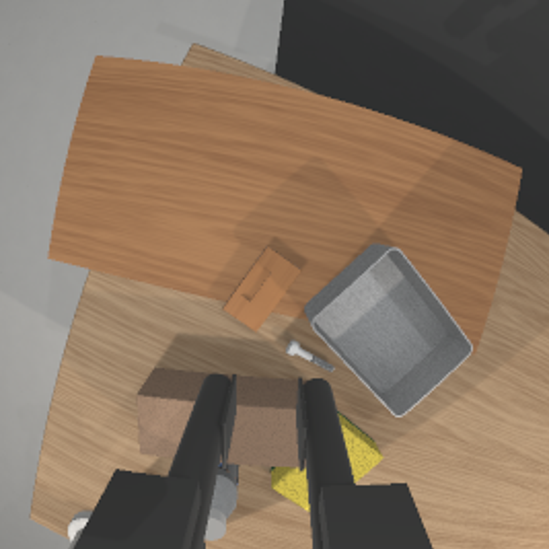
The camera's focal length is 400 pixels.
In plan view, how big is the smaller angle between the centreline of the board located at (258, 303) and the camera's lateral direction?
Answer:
around 54 degrees
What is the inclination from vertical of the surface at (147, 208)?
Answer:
around 90 degrees
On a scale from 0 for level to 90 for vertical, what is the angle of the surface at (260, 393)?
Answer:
around 90 degrees
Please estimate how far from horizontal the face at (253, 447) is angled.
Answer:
around 0 degrees
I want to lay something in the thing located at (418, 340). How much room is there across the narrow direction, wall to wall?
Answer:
around 0.102 m
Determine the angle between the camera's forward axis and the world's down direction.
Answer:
around 8 degrees
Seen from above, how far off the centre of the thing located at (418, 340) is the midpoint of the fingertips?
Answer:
around 0.129 m
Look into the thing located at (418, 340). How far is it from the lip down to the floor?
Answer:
around 0.057 m
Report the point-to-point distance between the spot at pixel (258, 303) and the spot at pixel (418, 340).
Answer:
around 0.181 m
